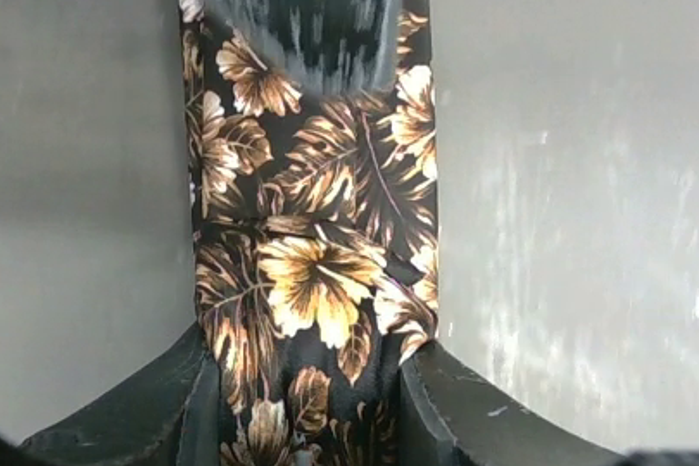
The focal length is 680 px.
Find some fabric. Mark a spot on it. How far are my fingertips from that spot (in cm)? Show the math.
Where the fingertips would meet: at (311, 314), depth ≈ 14.9 cm
Fabric: at (311, 187), depth ≈ 14.5 cm
Forward = object depth − fingertip depth = 14.5 − 14.9 = -0.4 cm
Right of the fingertips ≈ 0.0 cm
Down from the fingertips ≈ -2.8 cm
Total distance = √(forward² + right² + down²) = √((-0.4)² + 0.0² + (-2.8)²) = 2.8 cm
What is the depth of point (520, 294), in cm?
15.5
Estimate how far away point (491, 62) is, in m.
0.161
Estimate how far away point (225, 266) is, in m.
0.141
